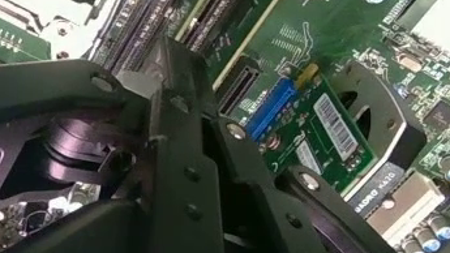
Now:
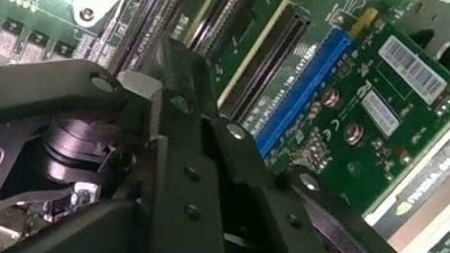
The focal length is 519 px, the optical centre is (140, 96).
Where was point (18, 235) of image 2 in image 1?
out of view
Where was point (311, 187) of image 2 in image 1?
on the gripper
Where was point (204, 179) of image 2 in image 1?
on the gripper
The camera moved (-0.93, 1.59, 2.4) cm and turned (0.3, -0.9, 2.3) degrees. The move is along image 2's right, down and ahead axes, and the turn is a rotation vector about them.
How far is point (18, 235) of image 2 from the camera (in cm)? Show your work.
Match in image 1: out of view, so can't triangulate
Depth ≈ 22.4 cm
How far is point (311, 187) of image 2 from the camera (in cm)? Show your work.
Match in image 1: it moves with the camera, so can't triangulate
Depth ≈ 12.2 cm
